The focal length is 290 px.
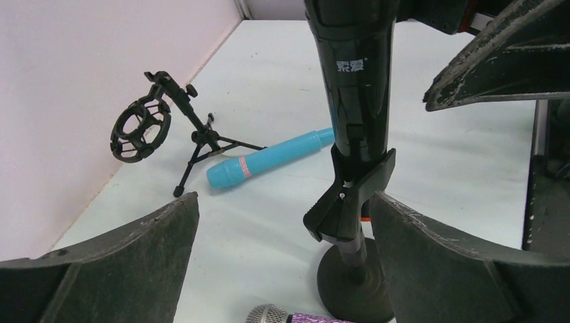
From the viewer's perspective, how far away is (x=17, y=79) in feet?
1.531

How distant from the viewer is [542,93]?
13.5cm

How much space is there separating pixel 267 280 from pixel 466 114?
0.404 m

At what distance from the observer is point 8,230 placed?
19.63 inches

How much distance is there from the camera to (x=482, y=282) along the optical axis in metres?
0.063

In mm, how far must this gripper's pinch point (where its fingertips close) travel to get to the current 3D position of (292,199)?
318

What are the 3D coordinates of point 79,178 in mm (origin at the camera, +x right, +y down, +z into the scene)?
(-421, 34, 581)

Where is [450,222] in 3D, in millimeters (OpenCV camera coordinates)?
(216, 80, 381)

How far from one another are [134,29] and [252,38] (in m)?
0.289

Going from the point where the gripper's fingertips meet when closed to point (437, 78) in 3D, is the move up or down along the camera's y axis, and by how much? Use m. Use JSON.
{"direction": "up", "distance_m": 0.055}

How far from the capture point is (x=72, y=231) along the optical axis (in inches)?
21.85

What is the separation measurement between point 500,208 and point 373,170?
285 mm

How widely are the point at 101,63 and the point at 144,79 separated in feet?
0.320

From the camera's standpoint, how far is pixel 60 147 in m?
0.539

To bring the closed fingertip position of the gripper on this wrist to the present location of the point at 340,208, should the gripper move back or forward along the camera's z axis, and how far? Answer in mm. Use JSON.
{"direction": "forward", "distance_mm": 42}

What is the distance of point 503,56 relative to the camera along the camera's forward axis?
0.400ft

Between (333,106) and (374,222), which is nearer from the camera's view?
(374,222)

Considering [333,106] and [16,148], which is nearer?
[333,106]

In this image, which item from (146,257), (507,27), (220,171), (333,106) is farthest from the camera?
(220,171)

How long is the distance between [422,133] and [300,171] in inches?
8.23

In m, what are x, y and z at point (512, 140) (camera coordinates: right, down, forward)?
(0.331, -0.031, 0.420)

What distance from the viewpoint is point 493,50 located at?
4.63 inches

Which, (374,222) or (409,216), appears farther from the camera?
(374,222)

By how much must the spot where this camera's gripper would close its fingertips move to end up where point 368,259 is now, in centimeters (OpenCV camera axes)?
(10.6, 10.6, 22.0)

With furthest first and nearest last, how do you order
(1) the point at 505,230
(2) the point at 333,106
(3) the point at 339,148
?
(1) the point at 505,230 → (3) the point at 339,148 → (2) the point at 333,106

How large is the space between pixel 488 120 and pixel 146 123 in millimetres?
507

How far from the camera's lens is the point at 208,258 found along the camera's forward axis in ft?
1.462
